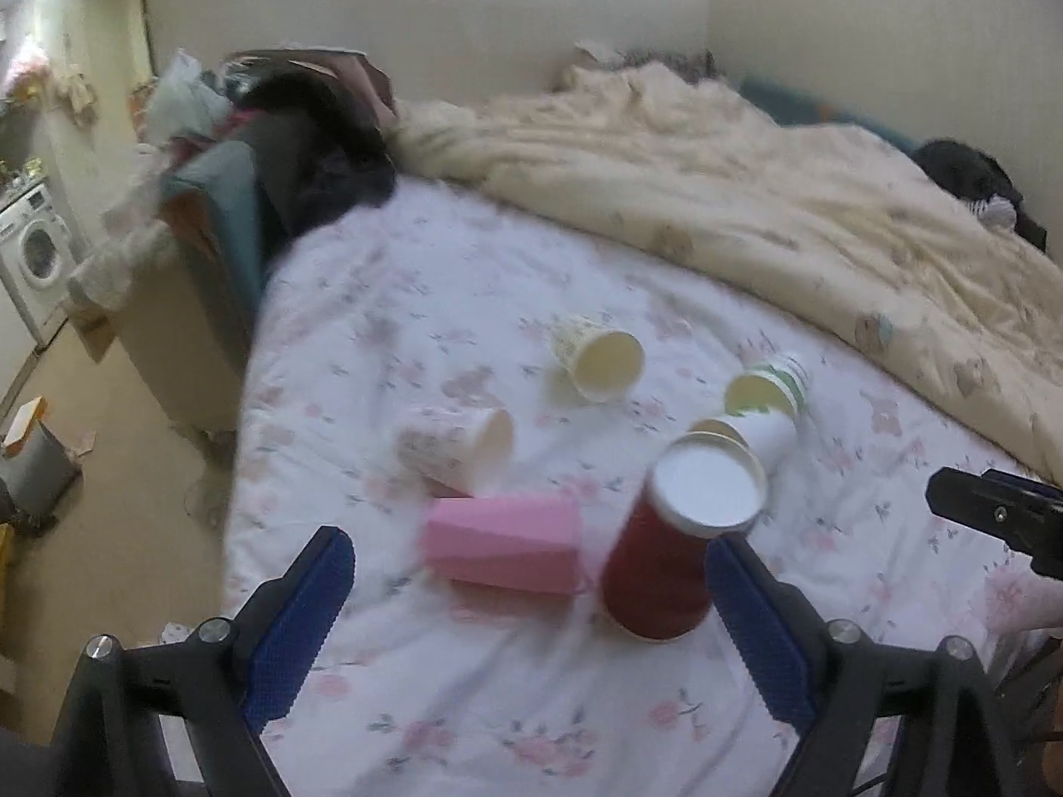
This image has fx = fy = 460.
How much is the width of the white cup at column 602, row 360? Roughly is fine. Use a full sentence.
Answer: Measured across, the white cup at column 602, row 360 comes to 6 centimetres.
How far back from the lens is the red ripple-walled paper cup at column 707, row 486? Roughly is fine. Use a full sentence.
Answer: Seen from the camera, the red ripple-walled paper cup at column 707, row 486 lies at a depth of 21 centimetres.
